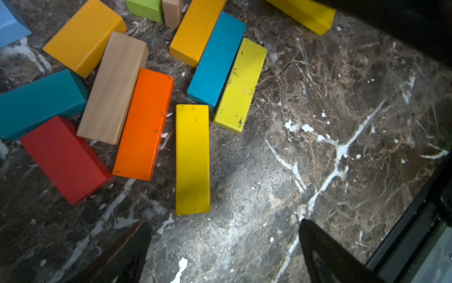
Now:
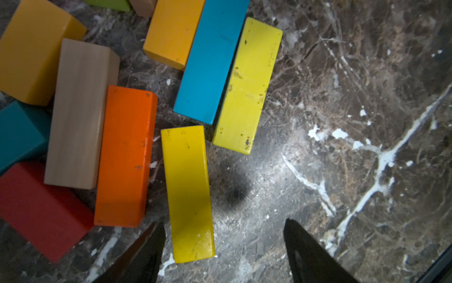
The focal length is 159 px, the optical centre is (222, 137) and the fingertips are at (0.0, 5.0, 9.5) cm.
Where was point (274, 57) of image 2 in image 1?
[261, 65]
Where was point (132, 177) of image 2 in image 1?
[149, 139]
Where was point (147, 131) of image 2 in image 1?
[165, 105]
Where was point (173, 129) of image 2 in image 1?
[186, 105]
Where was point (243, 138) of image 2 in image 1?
[237, 118]
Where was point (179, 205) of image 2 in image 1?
[185, 164]
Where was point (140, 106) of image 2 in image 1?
[162, 86]
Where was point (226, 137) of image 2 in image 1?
[225, 116]
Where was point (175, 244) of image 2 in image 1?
[178, 198]
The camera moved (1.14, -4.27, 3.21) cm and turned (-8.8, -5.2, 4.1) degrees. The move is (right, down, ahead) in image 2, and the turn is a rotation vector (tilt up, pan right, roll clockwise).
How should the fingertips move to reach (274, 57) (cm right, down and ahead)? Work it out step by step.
In image 1: (261, 65)
Lens distortion: small
Corrected for the turn = (261, 65) rotated by (8.8, 5.2, -4.1) degrees = (274, 27)
Parallax in y = 27 − 57 = -30 px
Pixels from centre = 27 − 137 = -110 px
Depth = (focal length × move down − pixels from centre × move ahead) ÷ parallax = (159 × (-4.27) − (-110) × 3.21) ÷ (-30) = (-678.93 − (-353.1)) ÷ (-30) = -325.83 ÷ (-30) = 10.9 cm
Right of the camera ≈ 3.6 cm
Down from the camera ≈ -5.2 cm
Offset = (right, down, depth) − fingertips = (3.6, -5.2, 10.9) − (0.0, 5.0, 9.5) = (3.6, -10.2, 1.4) cm
Between the fingers? no
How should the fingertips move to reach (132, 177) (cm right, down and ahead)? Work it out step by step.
In image 1: (149, 139)
Lens distortion: small
Corrected for the turn = (149, 139) rotated by (8.8, 5.2, -4.1) degrees = (165, 119)
Parallax in y = 119 − 177 = -58 px
Pixels from centre = 119 − 137 = -18 px
Depth = (focal length × move down − pixels from centre × move ahead) ÷ parallax = (159 × (-4.27) − (-18) × 3.21) ÷ (-58) = (-678.93 − (-57.78)) ÷ (-58) = -621.15 ÷ (-58) = 10.7 cm
Right of the camera = (x − centre x) × depth ÷ focal length = (132 − 222) × 10.7 ÷ 159 = -6.1 cm
Down from the camera = (y − centre y) × depth ÷ focal length = (177 − 137) × 10.7 ÷ 159 = 2.7 cm
Offset = (right, down, depth) − fingertips = (-6.1, 2.7, 10.7) − (0.0, 5.0, 9.5) = (-6.1, -2.3, 1.2) cm
Between the fingers? no
